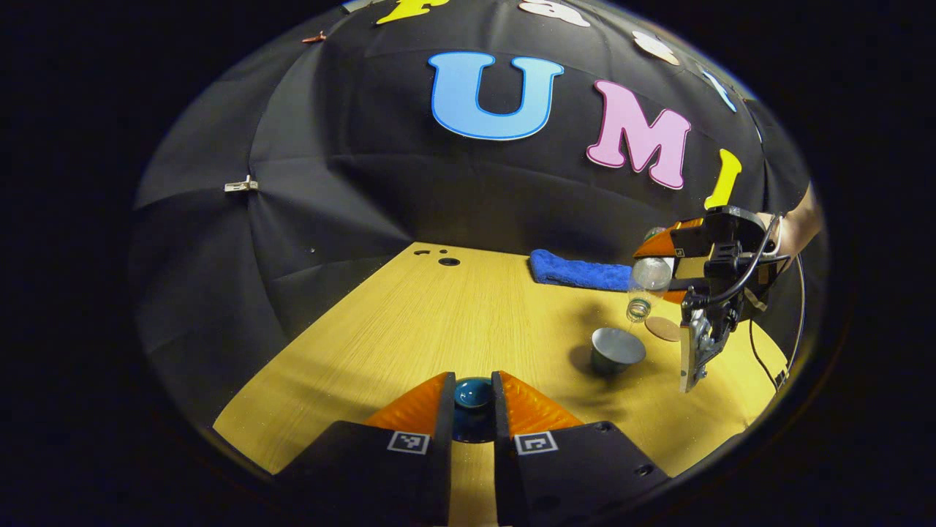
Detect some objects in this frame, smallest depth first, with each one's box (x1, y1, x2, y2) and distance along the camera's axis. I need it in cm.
1. gray bowl: [591, 327, 646, 375]; 25.1 cm
2. blue towel: [530, 249, 632, 291]; 52.8 cm

